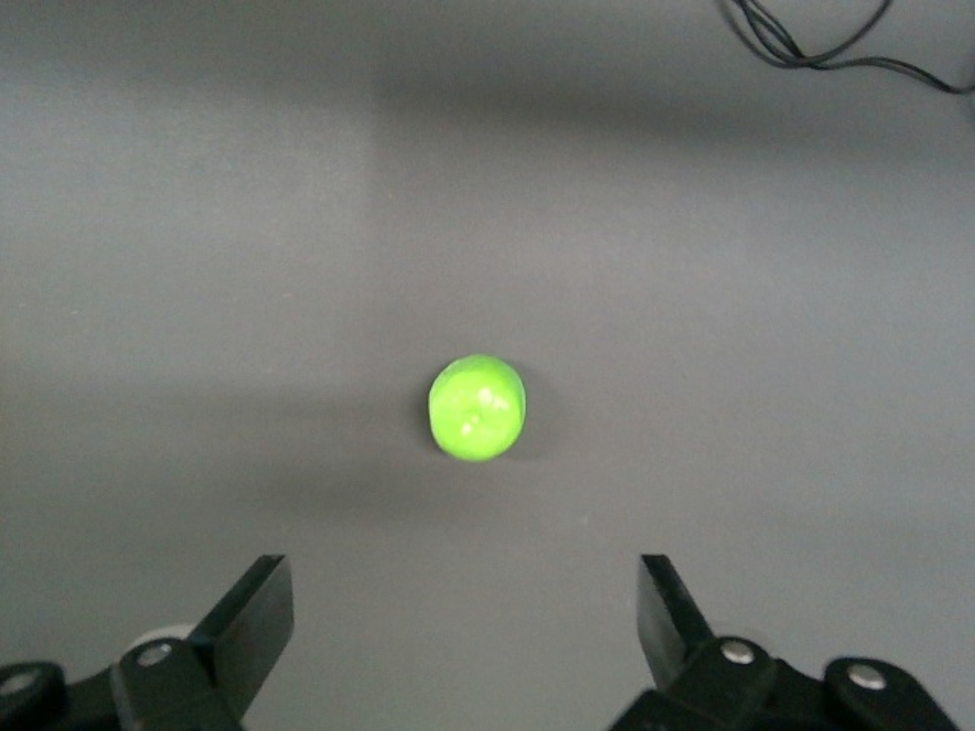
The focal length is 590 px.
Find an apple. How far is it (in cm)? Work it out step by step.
Location: (479, 407)
Opposite edges: (476, 355), (476, 462)
Span in pixels = 462 - 355 = 107 px
Physical span ≈ 7.9 cm
Depth = focal length * physical span / span in pixels = 590 * 7.9 / 107 = 43.6 cm
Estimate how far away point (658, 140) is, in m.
0.452
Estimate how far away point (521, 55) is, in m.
0.443
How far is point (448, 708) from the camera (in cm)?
53.0
